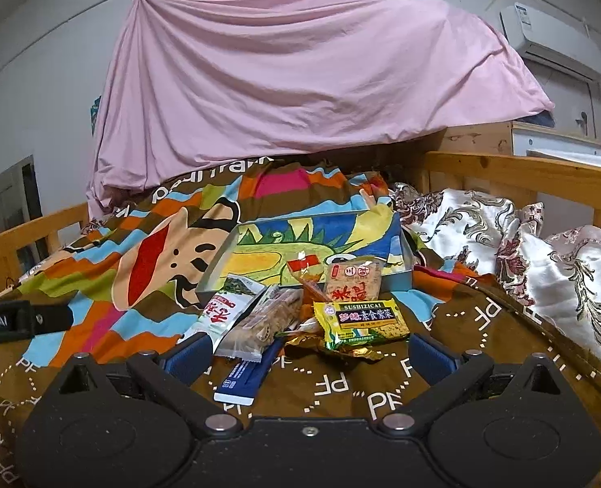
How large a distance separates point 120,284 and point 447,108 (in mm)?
885

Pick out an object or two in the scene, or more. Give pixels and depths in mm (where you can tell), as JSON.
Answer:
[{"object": "clear biscuit pack", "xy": [263, 327]}, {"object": "floral satin quilt", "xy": [542, 258], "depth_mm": 258}, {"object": "blue bar", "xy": [246, 373], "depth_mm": 291}, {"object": "orange packet", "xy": [354, 284], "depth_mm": 387}, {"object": "shallow tray", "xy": [402, 266]}, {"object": "white-green pouch", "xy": [226, 311], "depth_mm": 363}]

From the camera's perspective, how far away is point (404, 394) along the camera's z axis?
0.741ft

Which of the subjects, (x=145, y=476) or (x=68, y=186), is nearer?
(x=145, y=476)

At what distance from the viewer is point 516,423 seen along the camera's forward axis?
0.141 feet

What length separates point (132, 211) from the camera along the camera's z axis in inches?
29.71

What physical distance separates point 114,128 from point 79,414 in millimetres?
1175

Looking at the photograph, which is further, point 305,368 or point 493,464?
point 305,368

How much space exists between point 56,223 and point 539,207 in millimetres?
1129

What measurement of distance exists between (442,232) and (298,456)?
0.511 m

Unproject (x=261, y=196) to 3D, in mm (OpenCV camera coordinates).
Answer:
(-99, -120, 746)

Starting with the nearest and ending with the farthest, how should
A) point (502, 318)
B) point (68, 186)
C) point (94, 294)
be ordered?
1. point (502, 318)
2. point (94, 294)
3. point (68, 186)

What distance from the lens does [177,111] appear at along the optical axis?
0.936m

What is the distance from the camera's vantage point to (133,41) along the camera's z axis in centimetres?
91.6

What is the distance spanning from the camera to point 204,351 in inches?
4.53

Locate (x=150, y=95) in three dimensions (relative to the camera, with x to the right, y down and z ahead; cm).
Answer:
(-58.1, -58.0, 96.4)

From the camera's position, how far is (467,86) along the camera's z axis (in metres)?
0.659

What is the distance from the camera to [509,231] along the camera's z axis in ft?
1.081
